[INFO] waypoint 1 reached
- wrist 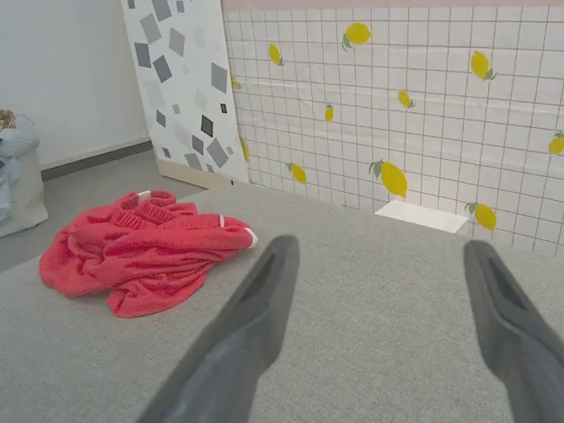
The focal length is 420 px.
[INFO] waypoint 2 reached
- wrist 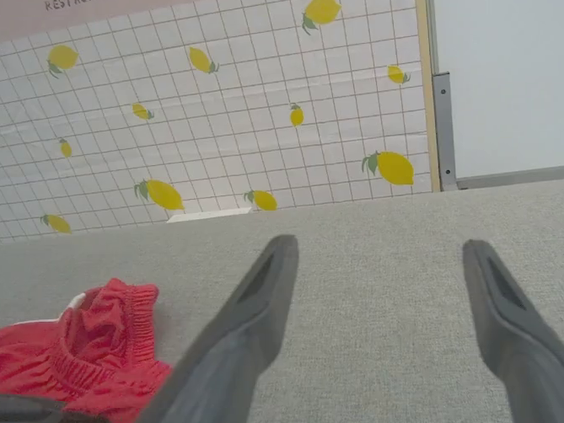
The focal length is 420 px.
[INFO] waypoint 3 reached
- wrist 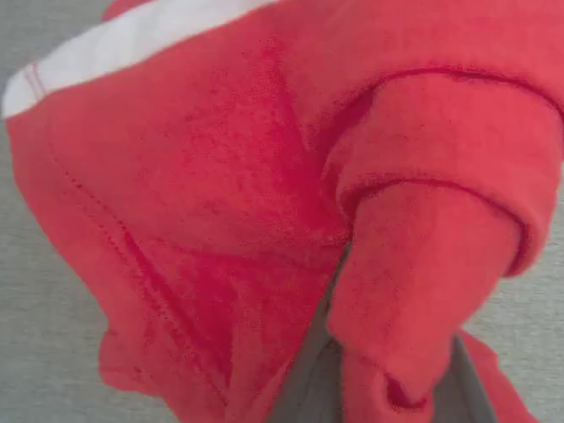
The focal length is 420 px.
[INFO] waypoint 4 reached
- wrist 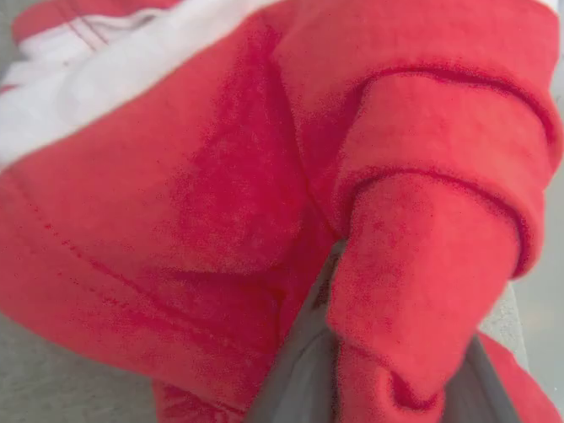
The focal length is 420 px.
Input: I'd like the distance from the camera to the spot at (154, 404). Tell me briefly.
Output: About 125 millimetres from the camera.
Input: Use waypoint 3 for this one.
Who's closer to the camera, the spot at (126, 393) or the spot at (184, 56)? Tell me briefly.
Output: Going with the spot at (184, 56).
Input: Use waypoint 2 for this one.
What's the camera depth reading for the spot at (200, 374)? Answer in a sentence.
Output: It's about 71 millimetres away.
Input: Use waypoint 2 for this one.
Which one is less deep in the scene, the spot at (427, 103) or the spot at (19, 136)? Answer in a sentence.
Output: The closer one is the spot at (427, 103).
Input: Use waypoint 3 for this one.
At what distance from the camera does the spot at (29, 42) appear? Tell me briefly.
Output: Maybe 180 millimetres.
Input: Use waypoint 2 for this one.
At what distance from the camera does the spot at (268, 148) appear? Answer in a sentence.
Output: Its depth is about 998 millimetres.
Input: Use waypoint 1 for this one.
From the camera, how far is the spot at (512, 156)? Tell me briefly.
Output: About 833 millimetres.
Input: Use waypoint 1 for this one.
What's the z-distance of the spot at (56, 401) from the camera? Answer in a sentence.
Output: The spot at (56, 401) sits about 340 millimetres away.
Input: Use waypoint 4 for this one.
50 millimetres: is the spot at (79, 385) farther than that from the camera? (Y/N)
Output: Y
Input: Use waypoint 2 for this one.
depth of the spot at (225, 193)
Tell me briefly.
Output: Roughly 1086 millimetres from the viewpoint.
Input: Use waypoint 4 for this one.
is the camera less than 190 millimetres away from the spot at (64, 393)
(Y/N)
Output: Y
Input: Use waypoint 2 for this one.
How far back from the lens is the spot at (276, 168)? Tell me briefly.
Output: Roughly 1017 millimetres.
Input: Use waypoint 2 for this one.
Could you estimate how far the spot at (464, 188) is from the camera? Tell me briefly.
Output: Roughly 1047 millimetres.
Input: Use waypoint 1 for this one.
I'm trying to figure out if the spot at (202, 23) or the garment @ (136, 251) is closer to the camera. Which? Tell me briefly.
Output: Looks like the garment @ (136, 251).
